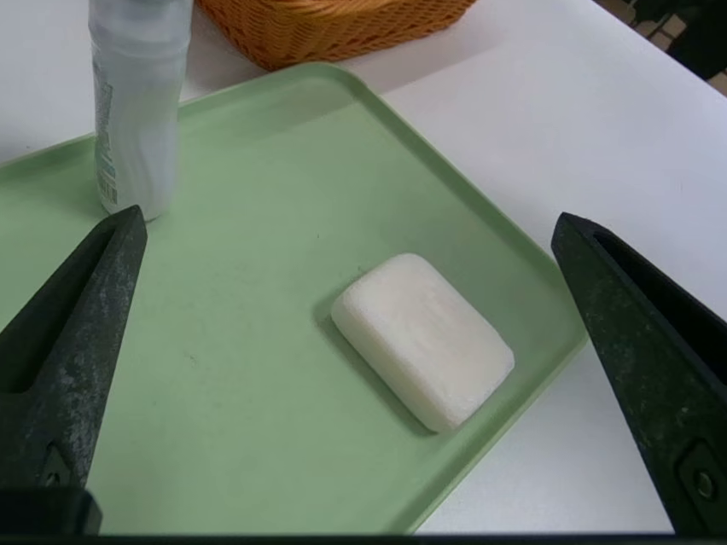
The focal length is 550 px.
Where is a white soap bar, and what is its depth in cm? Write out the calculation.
Pixel: (440, 356)
Endpoints: (363, 276), (483, 402)
Size in the image = sqrt((483 - 363)^2 + (402 - 276)^2) = 174 px
True size ≈ 8.5 cm
Depth = focal length * true size / size in the image = 550 * 8.5 / 174 = 26.9 cm
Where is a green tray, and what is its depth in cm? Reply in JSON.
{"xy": [262, 441], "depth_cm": 25.3}
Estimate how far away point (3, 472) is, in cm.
6.2
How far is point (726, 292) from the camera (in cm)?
39.3
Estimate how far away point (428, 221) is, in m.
0.362
